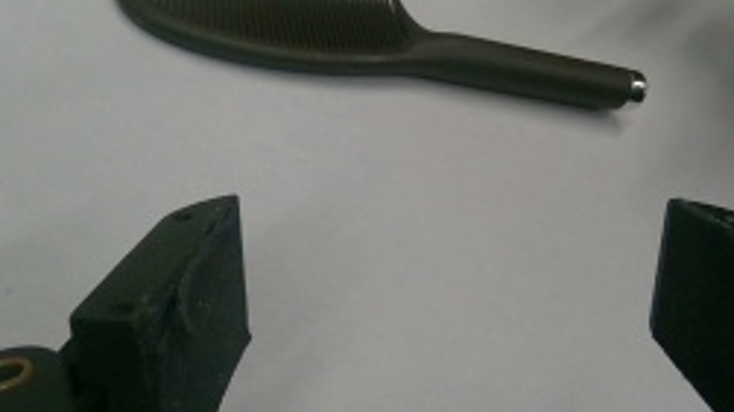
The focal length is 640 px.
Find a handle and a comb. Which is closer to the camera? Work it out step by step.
Handle: pixel (457, 59), depth ≈ 24.8 cm
Comb: pixel (241, 13), depth ≈ 22.0 cm
Comparison: 22.0 < 24.8
Answer: comb
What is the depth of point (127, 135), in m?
0.180
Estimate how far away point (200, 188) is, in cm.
18.2
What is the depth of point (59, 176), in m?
0.165
